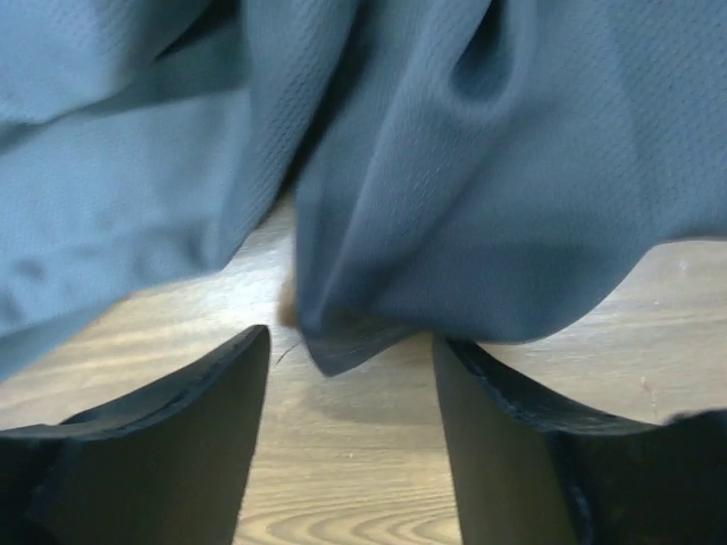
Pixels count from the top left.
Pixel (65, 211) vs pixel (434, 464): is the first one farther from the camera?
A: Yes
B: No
B: No
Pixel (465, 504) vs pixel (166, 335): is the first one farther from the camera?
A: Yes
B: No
B: No
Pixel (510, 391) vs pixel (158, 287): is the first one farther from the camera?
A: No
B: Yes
A: No
